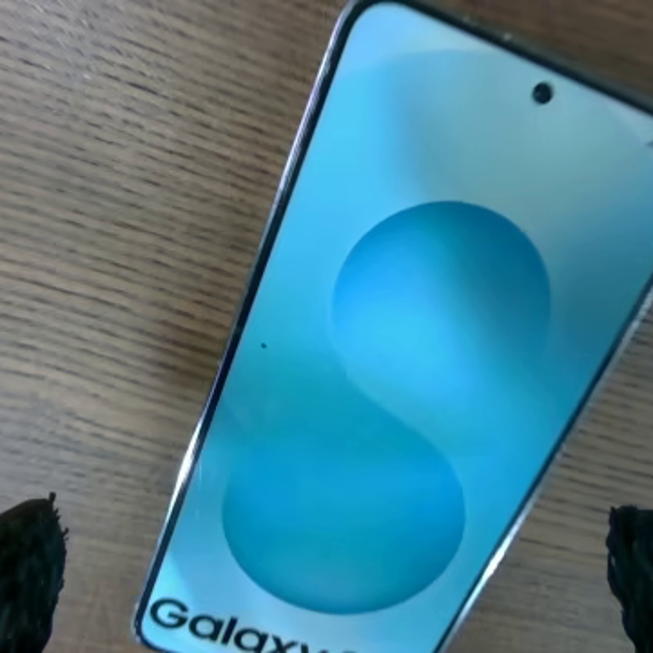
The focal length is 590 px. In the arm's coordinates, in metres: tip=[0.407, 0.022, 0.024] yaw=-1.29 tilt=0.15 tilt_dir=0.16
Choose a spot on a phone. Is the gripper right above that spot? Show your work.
Phone: pixel (497, 187)
Going straight down, the gripper lands at: (340, 453)
Offset right in the image: about 0.028 m
Offset up in the image: about 0.053 m
Image right, in the arm's axes = (cos(yaw), sin(yaw)) = (cos(-1.29), sin(-1.29)) = (0.277, -0.961)
Image up, in the arm's axes = (-sin(yaw), cos(yaw)) = (0.961, 0.277)
Move = offset right * image right + offset up * image up = 0.028 * (0.277, -0.961) + 0.053 * (0.961, 0.277) = (0.059, -0.012) m
Target = tip + move = (0.407, 0.022) + (0.059, -0.012) = (0.466, 0.010) m
Length of the move = sqrt(0.059^2 + (-0.012)^2) = 0.060 m
Lined up (within 0.02 m)? 0.060 >= 0.02, so no
